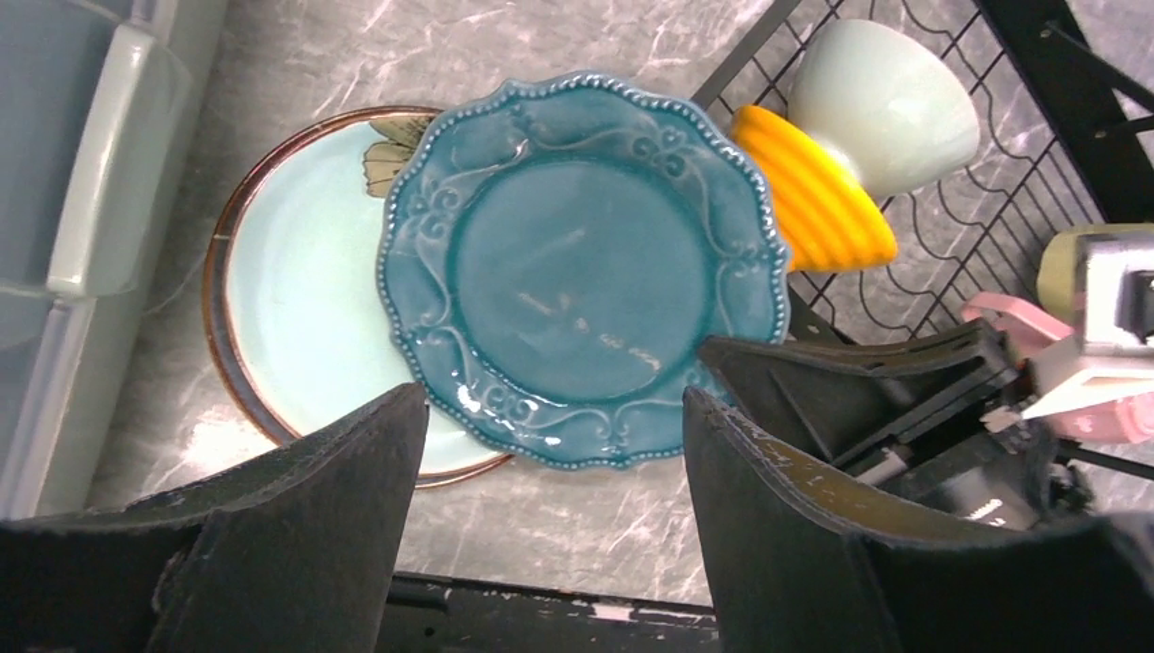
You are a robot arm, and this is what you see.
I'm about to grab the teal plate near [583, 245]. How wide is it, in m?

0.190 m, roughly.

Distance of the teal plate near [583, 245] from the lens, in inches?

11.7 in from the camera.

